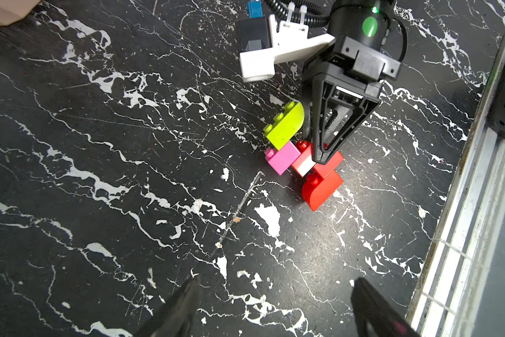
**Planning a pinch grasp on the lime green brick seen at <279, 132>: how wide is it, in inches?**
approx. 1.1 inches

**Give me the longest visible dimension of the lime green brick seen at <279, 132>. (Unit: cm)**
approx. 4.8 centimetres

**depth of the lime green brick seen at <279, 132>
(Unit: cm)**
approx. 21.4 centimetres

